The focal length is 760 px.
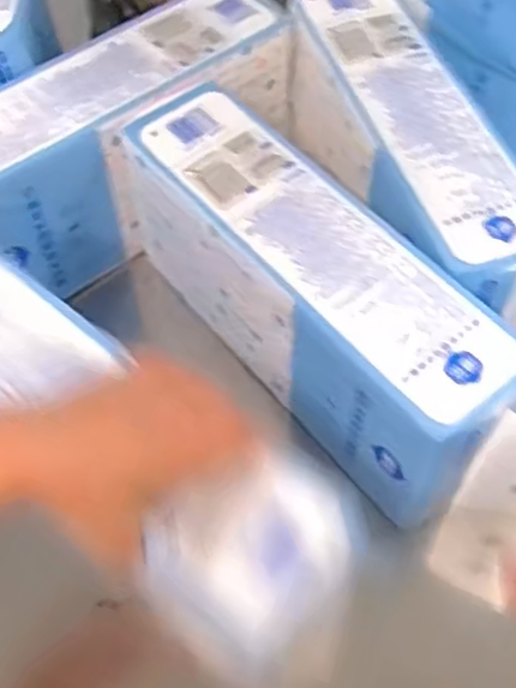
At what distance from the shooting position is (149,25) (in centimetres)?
60.7

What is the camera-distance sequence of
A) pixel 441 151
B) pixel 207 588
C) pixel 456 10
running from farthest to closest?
pixel 456 10 > pixel 441 151 > pixel 207 588

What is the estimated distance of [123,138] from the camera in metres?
0.560

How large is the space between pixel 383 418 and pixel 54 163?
29.5 cm

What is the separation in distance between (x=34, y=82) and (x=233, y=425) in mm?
332

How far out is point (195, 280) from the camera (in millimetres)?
601

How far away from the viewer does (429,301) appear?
467 mm

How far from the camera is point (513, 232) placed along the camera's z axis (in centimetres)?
49.3

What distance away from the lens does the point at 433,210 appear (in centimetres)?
50.1

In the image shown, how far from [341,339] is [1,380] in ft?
0.676

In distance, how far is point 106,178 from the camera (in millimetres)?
591

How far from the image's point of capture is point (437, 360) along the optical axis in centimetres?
44.9

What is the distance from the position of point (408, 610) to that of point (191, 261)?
1.426ft

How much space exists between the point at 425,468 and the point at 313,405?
10.1 cm

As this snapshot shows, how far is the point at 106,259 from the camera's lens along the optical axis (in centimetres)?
65.4

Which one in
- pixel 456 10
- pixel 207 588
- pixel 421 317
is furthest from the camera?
pixel 456 10

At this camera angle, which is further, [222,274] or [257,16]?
[257,16]

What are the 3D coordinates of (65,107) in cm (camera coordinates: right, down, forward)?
(-14.4, -17.7, 56.2)

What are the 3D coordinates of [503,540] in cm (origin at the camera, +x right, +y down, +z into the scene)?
(18.3, 14.6, 57.8)

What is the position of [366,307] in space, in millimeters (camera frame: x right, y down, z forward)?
(66, -22, 468)

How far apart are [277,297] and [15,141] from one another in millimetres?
226

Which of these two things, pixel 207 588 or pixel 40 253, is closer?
pixel 207 588

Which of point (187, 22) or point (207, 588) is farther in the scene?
point (187, 22)
